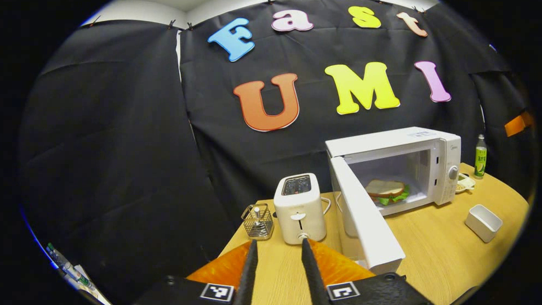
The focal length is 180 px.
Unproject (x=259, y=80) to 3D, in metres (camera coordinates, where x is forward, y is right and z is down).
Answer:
(0.749, -0.057, -0.376)

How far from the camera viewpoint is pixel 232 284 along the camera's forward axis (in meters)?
0.071

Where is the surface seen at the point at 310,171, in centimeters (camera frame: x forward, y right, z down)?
(77.3, 17.9, 9.6)

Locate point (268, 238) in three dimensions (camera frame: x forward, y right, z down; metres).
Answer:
(0.450, -0.011, 0.280)

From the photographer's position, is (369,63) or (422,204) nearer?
(422,204)

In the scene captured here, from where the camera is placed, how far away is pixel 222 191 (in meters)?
0.821

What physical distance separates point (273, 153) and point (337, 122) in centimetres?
33.2

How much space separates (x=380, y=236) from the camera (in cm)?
10.9

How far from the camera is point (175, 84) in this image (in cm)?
68.0

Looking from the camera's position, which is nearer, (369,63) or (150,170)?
(150,170)

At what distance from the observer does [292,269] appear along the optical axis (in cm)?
31.1

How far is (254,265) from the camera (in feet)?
0.346

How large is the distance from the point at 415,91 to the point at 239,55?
90.8 centimetres

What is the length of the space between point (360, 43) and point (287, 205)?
36.31 inches

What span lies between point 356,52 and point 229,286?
0.992 metres

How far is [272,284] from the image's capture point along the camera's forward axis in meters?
0.274

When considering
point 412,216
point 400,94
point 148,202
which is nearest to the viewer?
point 412,216

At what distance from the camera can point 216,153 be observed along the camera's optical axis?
0.792 metres

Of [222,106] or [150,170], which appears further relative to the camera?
[222,106]

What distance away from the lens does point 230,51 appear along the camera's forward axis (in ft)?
2.406

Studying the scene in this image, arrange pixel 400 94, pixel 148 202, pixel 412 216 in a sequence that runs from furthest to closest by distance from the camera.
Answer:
pixel 400 94 > pixel 148 202 > pixel 412 216

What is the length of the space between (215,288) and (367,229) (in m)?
0.132

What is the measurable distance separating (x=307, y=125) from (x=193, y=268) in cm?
92.1
